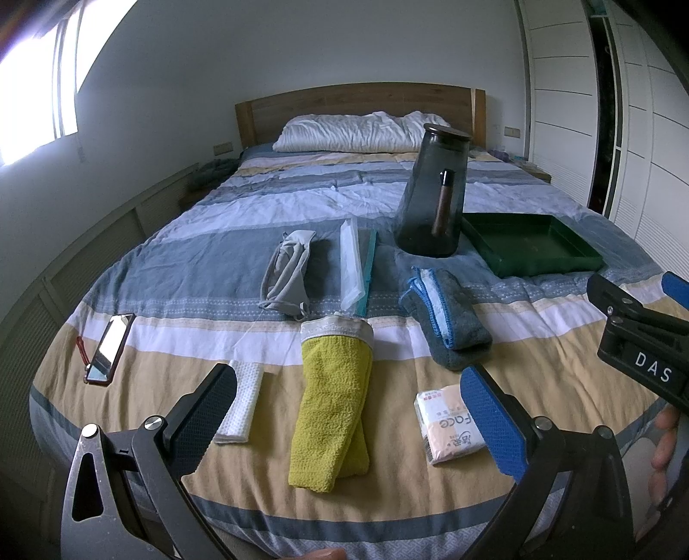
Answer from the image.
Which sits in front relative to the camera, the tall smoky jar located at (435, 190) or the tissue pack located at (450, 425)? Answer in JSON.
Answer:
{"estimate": "tissue pack"}
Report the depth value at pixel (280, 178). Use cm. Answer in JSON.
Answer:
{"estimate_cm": 108.3}
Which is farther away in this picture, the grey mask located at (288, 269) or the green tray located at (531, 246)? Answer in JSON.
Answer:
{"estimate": "green tray"}
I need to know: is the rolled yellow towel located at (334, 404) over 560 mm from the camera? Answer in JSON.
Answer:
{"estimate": false}
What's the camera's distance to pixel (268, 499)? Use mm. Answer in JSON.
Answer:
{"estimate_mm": 185}
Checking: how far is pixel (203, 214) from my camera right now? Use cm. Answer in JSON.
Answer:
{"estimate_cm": 80.0}
